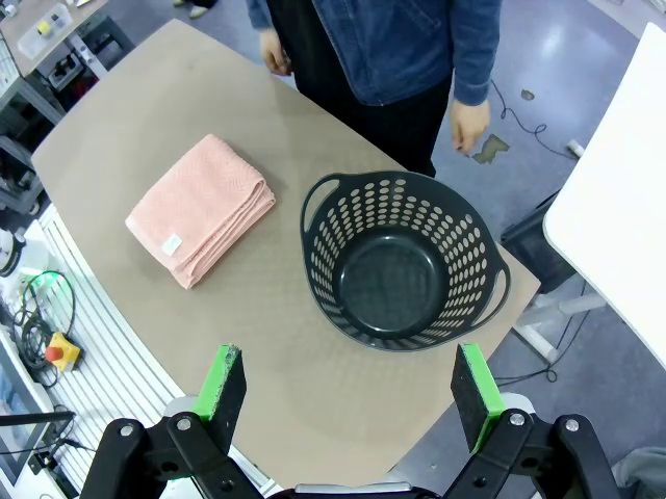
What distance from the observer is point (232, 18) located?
2.04m

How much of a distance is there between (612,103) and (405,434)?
943 millimetres

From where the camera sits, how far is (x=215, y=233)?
66.1cm

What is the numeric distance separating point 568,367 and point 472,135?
4.206 ft

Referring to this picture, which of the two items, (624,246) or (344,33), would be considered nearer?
(344,33)

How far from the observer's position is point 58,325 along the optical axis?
32.66 inches

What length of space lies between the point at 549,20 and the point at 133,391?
9.764 feet

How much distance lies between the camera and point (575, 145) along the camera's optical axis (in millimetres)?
1649

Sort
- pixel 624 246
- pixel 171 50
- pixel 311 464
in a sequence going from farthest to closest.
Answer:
pixel 171 50
pixel 624 246
pixel 311 464

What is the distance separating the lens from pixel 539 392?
1.40 meters

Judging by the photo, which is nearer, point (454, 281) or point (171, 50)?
point (454, 281)

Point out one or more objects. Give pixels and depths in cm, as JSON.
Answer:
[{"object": "dark perforated basket", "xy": [406, 261], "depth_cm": 66.2}]

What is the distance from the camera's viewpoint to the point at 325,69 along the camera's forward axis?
0.65 metres

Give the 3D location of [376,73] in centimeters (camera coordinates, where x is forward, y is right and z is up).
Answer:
(57.3, 7.0, 30.3)

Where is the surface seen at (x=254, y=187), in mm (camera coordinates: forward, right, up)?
(662, -144, 123)

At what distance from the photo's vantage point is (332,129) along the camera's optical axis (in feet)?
2.48

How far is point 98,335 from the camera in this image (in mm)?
817

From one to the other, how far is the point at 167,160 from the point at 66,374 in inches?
25.08
